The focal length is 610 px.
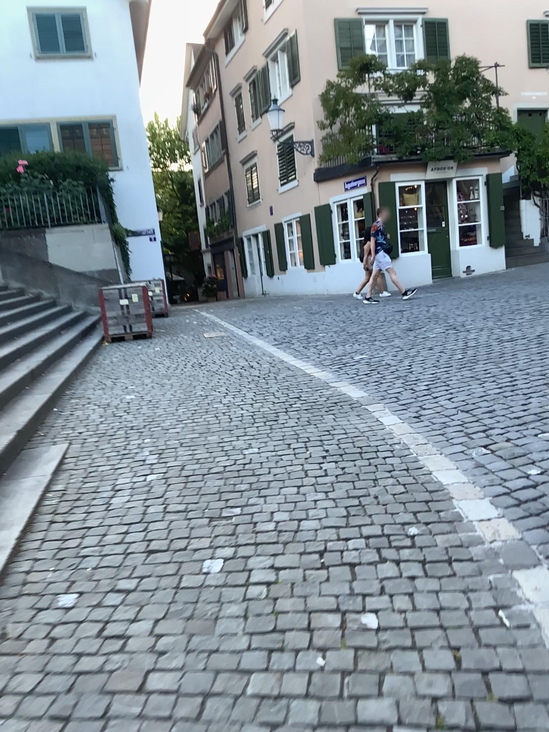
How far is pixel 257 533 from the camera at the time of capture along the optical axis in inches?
112

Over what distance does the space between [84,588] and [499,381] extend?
3692 millimetres

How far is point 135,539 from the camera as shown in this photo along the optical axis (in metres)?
2.89

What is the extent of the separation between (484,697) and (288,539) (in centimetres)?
117

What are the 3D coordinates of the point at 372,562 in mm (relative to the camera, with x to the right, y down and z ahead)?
(400, 805, 2507)

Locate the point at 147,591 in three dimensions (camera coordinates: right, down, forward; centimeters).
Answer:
(-50, 89, 243)

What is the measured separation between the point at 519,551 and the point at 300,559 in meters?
0.90

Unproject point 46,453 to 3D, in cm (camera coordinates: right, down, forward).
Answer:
(-160, 61, 429)

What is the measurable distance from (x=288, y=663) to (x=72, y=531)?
151 centimetres

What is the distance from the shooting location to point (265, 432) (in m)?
4.42

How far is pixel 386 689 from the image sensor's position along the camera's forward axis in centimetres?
180

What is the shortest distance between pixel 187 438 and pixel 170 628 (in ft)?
7.59

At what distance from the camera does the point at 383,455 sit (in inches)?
148

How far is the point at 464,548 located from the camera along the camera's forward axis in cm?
256

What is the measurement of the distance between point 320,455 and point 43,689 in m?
2.22

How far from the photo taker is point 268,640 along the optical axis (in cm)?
206

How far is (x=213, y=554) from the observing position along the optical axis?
2689 millimetres

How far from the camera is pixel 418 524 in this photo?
9.18 feet
